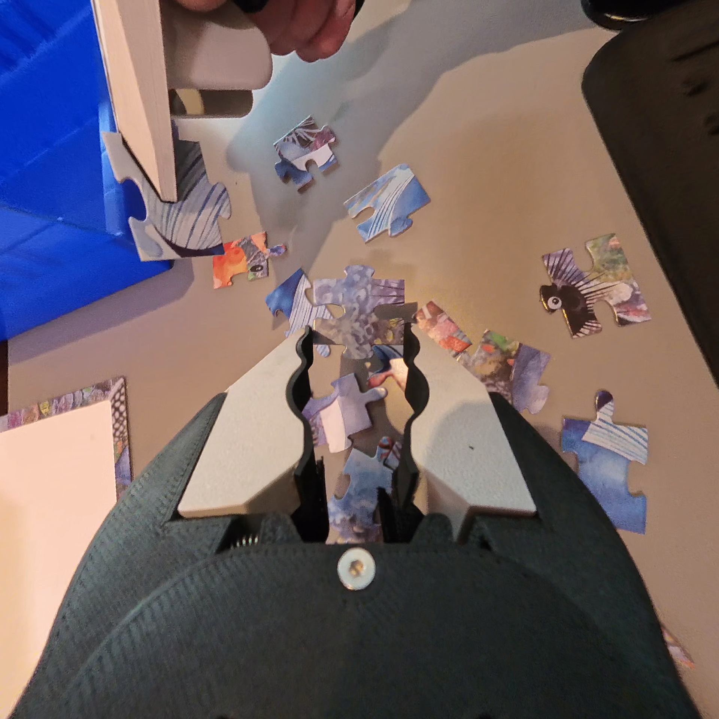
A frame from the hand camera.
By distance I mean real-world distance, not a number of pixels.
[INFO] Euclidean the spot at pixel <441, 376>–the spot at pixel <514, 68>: 8.1 in
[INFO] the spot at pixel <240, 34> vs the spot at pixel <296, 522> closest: the spot at pixel <240, 34>
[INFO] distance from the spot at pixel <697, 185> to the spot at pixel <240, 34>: 8.0 in
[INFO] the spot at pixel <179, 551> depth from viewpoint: 2.2 in
